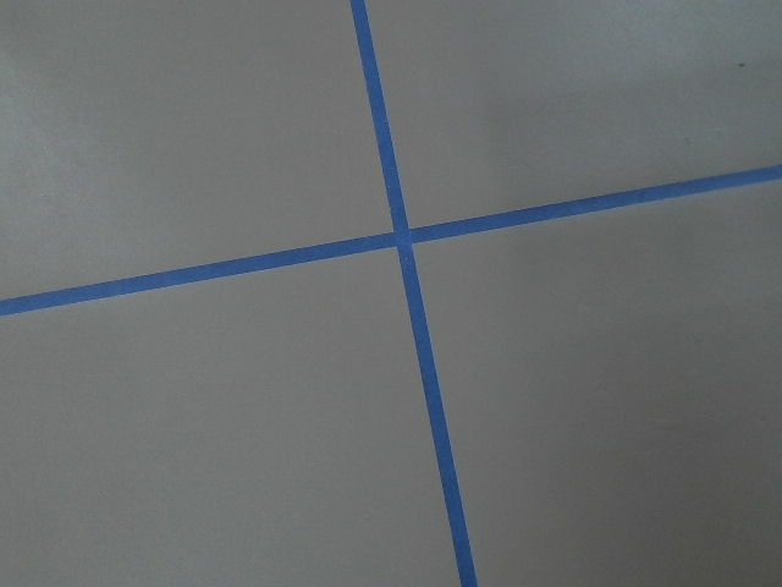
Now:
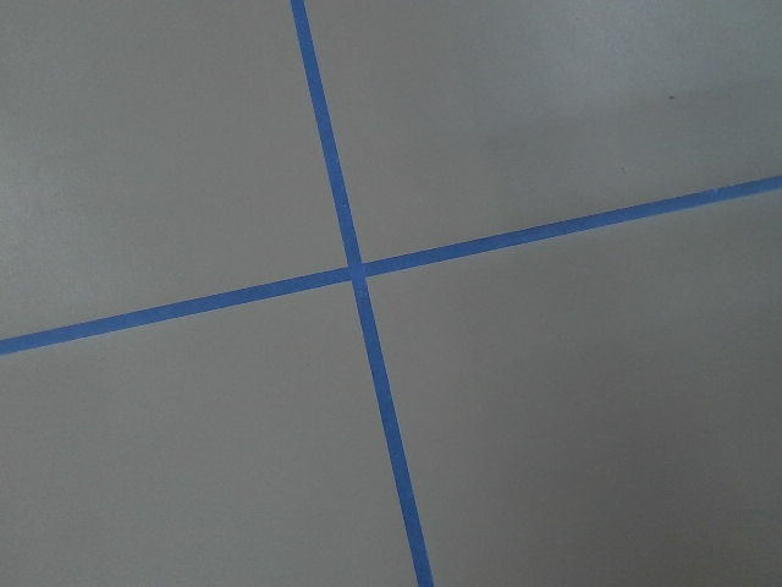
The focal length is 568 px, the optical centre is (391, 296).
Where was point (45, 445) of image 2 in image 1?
[79, 404]
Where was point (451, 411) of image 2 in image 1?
[497, 386]
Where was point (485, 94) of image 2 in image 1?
[543, 55]
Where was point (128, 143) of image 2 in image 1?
[170, 96]
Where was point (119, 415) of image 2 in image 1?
[154, 376]
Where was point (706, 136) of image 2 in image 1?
[777, 107]
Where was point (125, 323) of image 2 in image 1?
[162, 282]
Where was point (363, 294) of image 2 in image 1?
[408, 260]
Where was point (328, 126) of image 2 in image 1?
[377, 84]
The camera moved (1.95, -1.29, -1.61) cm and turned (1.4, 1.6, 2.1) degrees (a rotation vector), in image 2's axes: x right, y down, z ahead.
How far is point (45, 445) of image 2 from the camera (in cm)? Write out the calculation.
In image 1: (79, 404)
Lens distortion: small
Without the rotation = (79, 404) rotated by (-1.4, -1.6, -2.1) degrees = (61, 432)
Disparity in x = 61 - 45 = 16 px
Pixels from centre = 61 - 391 = -330 px
Depth = (focal length * move right - pixels from centre * move ahead) / disparity = (568 * 1.95 - (-330) * (-1.61)) / 16 = (1107.6 - 531.3) / 16 = 576.3 / 16 = 36.0 cm
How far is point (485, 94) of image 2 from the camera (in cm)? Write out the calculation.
In image 1: (543, 55)
Lens distortion: small
Without the rotation = (543, 55) rotated by (-1.4, -1.6, -2.1) degrees = (516, 68)
Disparity in x = 516 - 485 = 31 px
Pixels from centre = 516 - 391 = 125 px
Depth = (focal length * move right - pixels from centre * move ahead) / disparity = (568 * 1.95 - 125 * (-1.61)) / 31 = (1107.6 - (-201.25)) / 31 = 1308.85 / 31 = 42.2 cm
